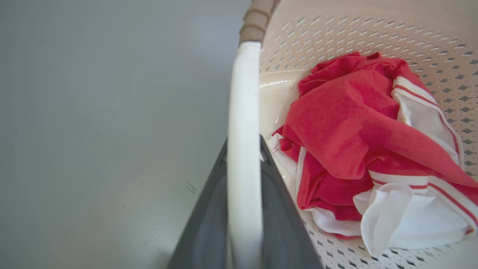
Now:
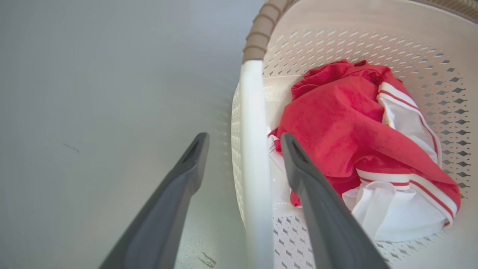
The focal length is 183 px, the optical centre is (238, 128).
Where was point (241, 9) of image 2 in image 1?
[223, 29]
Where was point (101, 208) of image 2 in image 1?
[130, 143]
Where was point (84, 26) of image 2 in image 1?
[129, 35]
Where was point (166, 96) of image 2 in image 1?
[174, 78]
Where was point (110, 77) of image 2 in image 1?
[142, 65]
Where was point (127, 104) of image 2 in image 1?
[151, 81]
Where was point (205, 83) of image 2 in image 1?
[198, 72]
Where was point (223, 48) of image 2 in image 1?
[211, 52]
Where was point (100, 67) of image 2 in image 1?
[136, 59]
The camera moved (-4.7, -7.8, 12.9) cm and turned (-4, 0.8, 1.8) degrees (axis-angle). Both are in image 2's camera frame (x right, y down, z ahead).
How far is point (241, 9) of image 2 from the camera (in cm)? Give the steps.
In image 1: (223, 29)
Lens distortion: small
With the camera's turn undone = (223, 29) rotated by (4, -0.8, -1.8) degrees = (216, 12)
Disparity in x = 216 − 241 = -25 px
Pixels from centre = 216 − 238 = -22 px
Depth = (focal length × move right − pixels from centre × move ahead) ÷ disparity = (183 × (-4.7) − (-22) × 12.9) ÷ (-25) = (-860.1 − (-283.8)) ÷ (-25) = -576.3 ÷ (-25) = 23.1 cm
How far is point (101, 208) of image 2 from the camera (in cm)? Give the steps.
In image 1: (130, 143)
Lens distortion: small
With the camera's turn undone = (130, 143) rotated by (4, -0.8, -1.8) degrees = (127, 134)
Disparity in y = 134 − 208 = -74 px
Pixels from centre = 134 − 128 = 6 px
Depth = (focal length × move down − pixels from centre × move ahead) ÷ disparity = (183 × (-7.8) − 6 × 12.9) ÷ (-74) = (-1427.4 − 77.4) ÷ (-74) = -1504.8 ÷ (-74) = 20.3 cm
